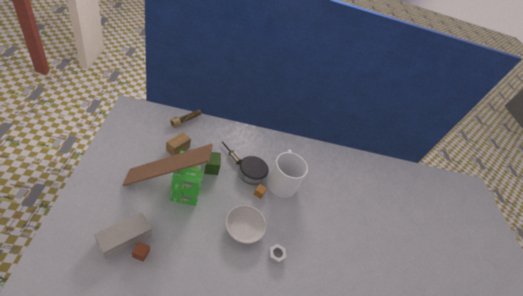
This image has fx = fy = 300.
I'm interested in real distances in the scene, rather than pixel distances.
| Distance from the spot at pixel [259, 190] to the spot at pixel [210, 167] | 15cm |
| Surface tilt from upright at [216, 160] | 90° |
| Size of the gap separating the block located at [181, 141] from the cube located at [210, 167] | 6cm |
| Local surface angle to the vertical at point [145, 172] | 50° |
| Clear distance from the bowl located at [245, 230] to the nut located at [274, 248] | 3cm |
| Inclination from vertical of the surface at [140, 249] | 90° |
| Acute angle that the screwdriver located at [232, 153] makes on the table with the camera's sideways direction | 51° |
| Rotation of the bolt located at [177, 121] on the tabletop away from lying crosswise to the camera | 46° |
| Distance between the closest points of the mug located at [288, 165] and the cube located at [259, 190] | 2cm |
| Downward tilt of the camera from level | 45° |
